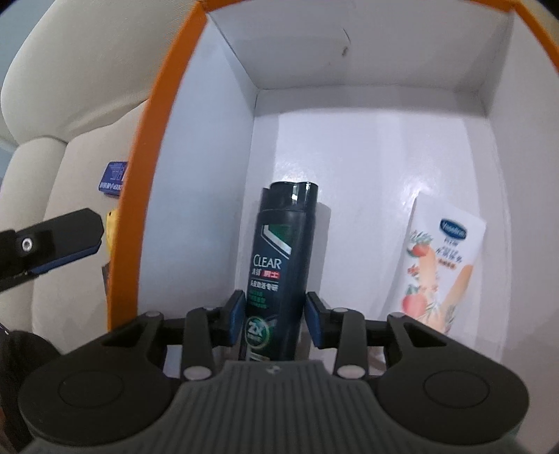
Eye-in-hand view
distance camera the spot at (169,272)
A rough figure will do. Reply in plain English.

From the lens, the spot at (169,272) is about 13 cm away.

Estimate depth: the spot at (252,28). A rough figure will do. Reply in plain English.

The estimated depth of the spot at (252,28) from the camera is 14 cm.

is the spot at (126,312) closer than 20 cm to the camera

Yep

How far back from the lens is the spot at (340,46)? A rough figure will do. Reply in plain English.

The camera sees the spot at (340,46) at a depth of 16 cm.

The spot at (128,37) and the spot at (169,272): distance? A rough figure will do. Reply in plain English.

The distance separating the spot at (128,37) and the spot at (169,272) is roughly 34 cm.

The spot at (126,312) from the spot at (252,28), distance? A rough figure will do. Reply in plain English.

Measured in 3D, the distance from the spot at (126,312) to the spot at (252,28) is 18 cm.

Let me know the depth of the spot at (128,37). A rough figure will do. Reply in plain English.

The depth of the spot at (128,37) is 25 cm.

